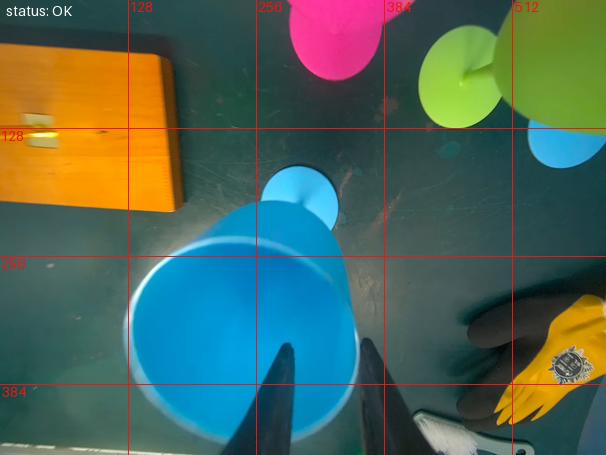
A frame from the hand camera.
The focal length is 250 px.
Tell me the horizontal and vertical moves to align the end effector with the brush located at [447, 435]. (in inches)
right: 6.0 in, then down: 10.8 in
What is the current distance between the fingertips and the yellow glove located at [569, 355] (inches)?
12.4 in
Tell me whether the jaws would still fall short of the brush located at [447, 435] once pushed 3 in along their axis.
yes
